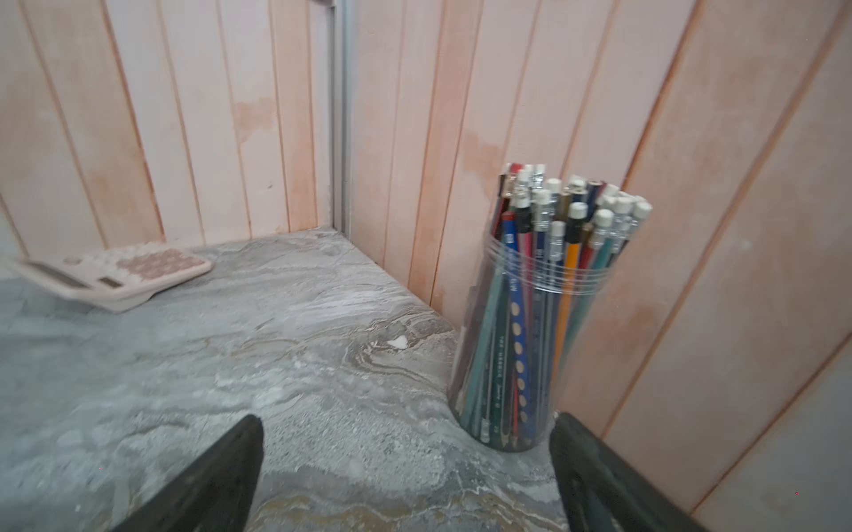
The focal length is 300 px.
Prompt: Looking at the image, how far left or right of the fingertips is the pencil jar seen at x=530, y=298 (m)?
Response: 0.069 right

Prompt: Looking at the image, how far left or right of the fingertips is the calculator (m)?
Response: 0.337 left

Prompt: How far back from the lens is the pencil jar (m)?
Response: 0.178

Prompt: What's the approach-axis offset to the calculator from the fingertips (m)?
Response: 0.224

